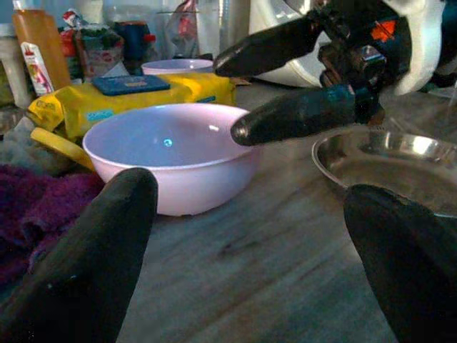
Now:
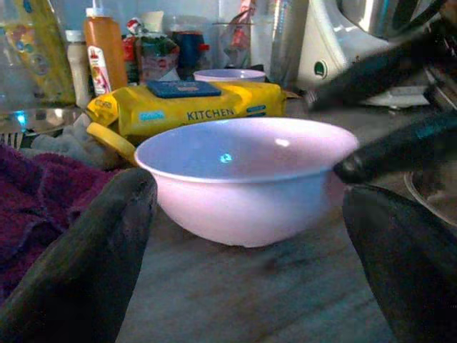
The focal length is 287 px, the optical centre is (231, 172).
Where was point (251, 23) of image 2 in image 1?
[196, 11]
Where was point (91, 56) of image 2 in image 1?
[25, 53]
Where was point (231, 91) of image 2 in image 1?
[180, 83]
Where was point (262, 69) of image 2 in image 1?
[211, 58]
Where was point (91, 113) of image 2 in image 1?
[34, 116]
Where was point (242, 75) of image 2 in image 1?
[191, 65]
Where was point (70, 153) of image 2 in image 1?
[15, 161]
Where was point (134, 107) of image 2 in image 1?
[80, 107]
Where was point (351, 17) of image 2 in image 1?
[291, 3]
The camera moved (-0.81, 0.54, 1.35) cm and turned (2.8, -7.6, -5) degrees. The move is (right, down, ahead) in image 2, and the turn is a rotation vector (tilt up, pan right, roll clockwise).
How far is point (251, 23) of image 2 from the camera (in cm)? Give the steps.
In image 1: (196, 11)
Lens distortion: small
With the camera's turn undone = (196, 11) rotated by (-2.8, 7.6, 5) degrees = (248, 29)
Shift in y = 29 - 23 = 6 px, too small to triangulate
Depth ~ 61.9 cm
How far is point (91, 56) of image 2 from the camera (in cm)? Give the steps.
In image 1: (25, 53)
Lens distortion: small
With the camera's turn undone = (25, 53) rotated by (-2.8, 7.6, 5) degrees = (90, 63)
Shift in y = 63 - 56 = 7 px, too small to triangulate
Depth ~ 42.5 cm
